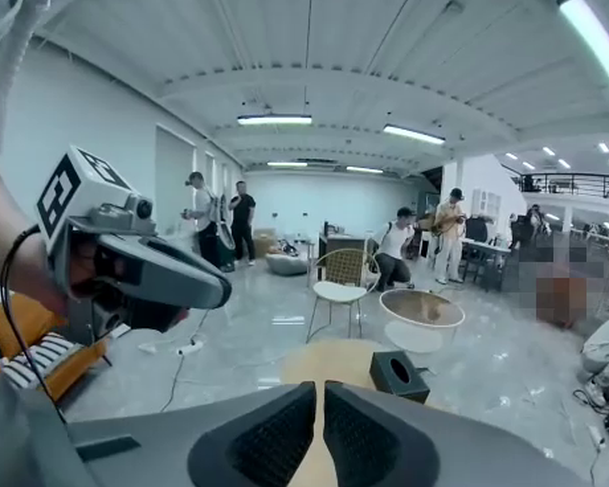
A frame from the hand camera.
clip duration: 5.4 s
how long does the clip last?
the clip lasts 5.4 seconds.
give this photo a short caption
gripper's view of a busy white workspace
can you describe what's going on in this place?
it's a big, bright indoor space with a shiny pale floor, white walls and strip lights overhead. several people are standing or crouching around the room among chairs, tables and assorted gear. in the foreground there are dark gripper fingers, and a hand is holding another device on the left.
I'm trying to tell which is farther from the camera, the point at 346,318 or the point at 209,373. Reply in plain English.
The point at 346,318 is deeper.
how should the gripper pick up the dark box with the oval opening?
close the fingers gently on two opposite sides and lift it straight up, keeping clear of the opening.
